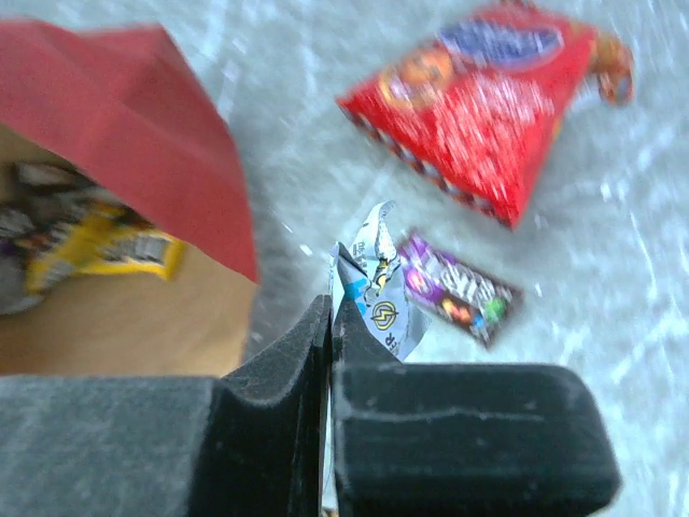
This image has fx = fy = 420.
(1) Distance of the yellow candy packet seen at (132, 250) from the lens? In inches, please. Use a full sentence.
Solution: Measured from the camera, the yellow candy packet seen at (132, 250) is 15.3 inches away.
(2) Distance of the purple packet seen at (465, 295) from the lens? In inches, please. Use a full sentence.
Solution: Measured from the camera, the purple packet seen at (465, 295) is 14.8 inches away.
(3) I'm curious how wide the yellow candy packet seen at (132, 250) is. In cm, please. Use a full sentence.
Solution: For the yellow candy packet seen at (132, 250), the width is 4.4 centimetres.
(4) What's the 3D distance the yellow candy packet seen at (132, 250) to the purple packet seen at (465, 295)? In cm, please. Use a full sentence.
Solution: Measured in 3D, the distance from the yellow candy packet seen at (132, 250) to the purple packet seen at (465, 295) is 30.6 centimetres.
